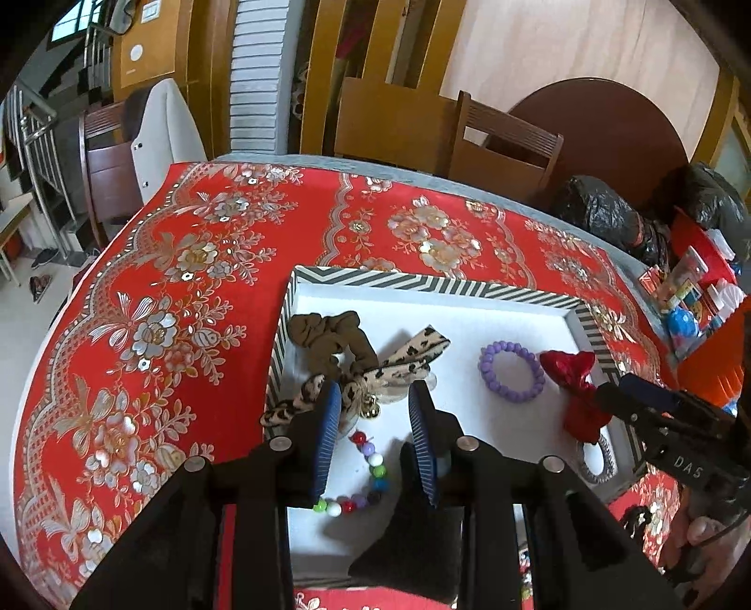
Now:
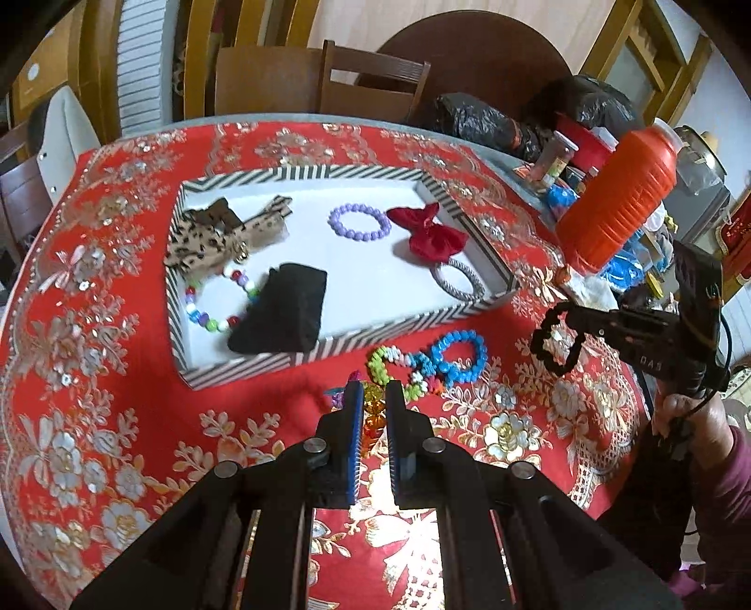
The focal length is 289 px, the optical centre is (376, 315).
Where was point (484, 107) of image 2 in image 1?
[615, 197]
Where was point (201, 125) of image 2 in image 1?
[322, 168]
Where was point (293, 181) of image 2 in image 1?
[441, 294]
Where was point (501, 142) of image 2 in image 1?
[625, 239]
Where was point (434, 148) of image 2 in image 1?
[575, 251]
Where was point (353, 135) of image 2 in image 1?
[498, 222]
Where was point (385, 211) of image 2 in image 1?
[538, 355]
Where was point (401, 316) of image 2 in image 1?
hidden
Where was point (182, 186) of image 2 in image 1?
[295, 271]
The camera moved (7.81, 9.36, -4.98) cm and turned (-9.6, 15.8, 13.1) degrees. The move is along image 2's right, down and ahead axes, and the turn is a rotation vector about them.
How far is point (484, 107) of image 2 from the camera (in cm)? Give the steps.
Same point in image 1: (615, 197)
Lens distortion: too large to triangulate
Depth ≈ 74.6 cm
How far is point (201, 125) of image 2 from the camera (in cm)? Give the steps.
Same point in image 1: (322, 168)
Lens distortion: too large to triangulate
Depth ≈ 36.8 cm
